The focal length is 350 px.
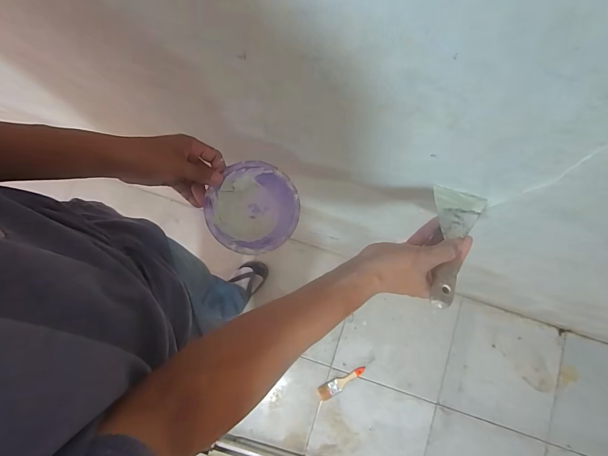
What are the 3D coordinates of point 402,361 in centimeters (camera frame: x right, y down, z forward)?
(36.4, 49.0, 126.0)

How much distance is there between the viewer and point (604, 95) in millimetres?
237

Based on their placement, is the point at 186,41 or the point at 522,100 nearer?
the point at 522,100

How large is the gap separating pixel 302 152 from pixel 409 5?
0.309 meters

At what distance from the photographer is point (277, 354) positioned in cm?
35.2

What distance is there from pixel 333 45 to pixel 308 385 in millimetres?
1210

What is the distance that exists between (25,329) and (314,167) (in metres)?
0.432

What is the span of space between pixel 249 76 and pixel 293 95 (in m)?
0.050

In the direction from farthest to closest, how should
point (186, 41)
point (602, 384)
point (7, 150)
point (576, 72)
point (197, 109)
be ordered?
point (602, 384), point (197, 109), point (7, 150), point (186, 41), point (576, 72)

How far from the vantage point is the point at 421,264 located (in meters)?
0.389

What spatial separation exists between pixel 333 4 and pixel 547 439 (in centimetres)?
153.7

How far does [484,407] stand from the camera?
121.3cm

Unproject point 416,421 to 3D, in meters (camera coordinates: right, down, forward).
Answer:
(0.400, 0.683, 1.212)

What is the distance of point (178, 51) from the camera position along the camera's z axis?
0.382 metres

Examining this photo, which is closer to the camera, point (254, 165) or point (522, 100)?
point (522, 100)

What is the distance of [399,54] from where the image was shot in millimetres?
273

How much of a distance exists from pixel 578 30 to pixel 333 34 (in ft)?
0.541

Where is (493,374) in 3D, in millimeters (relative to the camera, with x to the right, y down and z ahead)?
(690, 531, 1230)

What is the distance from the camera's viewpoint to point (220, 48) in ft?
1.151

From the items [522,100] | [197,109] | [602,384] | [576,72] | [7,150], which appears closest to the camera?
[576,72]

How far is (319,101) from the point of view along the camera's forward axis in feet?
1.250

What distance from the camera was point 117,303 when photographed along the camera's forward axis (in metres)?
0.344
